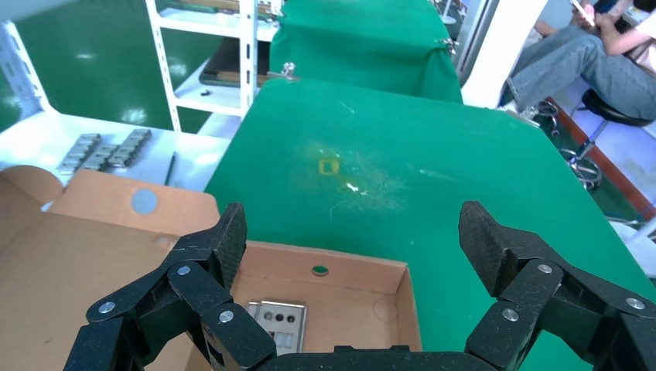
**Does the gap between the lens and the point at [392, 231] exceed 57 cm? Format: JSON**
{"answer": false}

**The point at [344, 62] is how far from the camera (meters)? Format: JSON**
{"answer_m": 1.146}

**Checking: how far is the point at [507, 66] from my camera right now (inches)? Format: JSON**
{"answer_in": 65.9}

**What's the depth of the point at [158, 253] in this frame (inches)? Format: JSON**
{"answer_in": 12.4}

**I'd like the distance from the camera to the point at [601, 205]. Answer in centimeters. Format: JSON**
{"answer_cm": 198.1}

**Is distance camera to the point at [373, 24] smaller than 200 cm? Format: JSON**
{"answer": true}

